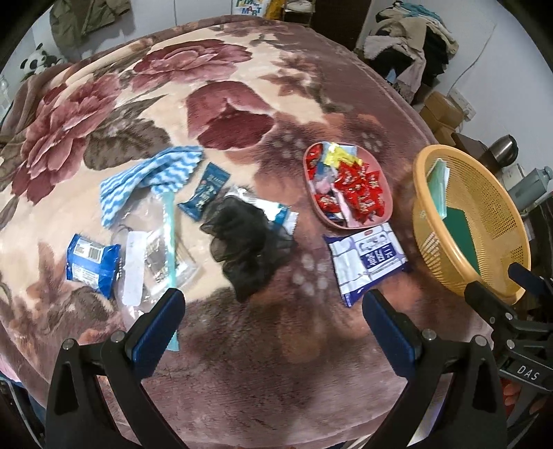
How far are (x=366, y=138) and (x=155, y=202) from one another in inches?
14.82

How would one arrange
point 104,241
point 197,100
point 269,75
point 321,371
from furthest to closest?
point 269,75, point 197,100, point 104,241, point 321,371

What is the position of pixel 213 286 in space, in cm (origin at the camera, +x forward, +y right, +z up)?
(23.7, -7.3, -6.5)

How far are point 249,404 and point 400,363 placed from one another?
0.19m

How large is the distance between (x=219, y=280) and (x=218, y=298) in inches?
0.86

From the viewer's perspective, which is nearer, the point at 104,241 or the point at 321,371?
the point at 321,371

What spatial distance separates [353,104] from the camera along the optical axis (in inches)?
15.63

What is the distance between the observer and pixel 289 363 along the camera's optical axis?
7.85 inches

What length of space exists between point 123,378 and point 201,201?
0.24 m

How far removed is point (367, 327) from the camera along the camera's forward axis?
229 mm

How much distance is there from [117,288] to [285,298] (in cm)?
21.8

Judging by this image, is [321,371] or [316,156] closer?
[321,371]

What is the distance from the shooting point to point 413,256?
27.9 centimetres

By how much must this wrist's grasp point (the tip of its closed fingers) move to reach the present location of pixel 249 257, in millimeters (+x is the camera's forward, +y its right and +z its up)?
(77, -26, 8)

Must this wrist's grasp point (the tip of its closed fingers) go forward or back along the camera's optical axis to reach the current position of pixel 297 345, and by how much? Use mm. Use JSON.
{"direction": "forward", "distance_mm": 80}

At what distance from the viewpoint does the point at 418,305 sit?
23.7 centimetres

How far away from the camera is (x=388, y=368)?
19.4cm

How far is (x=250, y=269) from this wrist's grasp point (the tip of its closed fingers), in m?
0.08

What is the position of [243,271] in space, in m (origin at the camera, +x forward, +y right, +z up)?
(0.204, -0.032, -0.040)

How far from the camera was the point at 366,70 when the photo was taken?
50.5 cm

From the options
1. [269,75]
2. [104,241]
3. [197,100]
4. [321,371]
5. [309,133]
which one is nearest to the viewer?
[321,371]

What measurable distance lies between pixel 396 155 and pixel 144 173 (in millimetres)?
429

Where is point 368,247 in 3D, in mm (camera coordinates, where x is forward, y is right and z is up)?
(261, 122, -21)

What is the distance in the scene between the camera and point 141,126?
33.8 centimetres

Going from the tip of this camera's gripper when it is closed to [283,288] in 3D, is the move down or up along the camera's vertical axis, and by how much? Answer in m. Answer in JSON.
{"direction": "down", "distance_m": 0.032}

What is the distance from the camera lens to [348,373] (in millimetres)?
196

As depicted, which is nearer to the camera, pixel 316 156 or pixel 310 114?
pixel 316 156
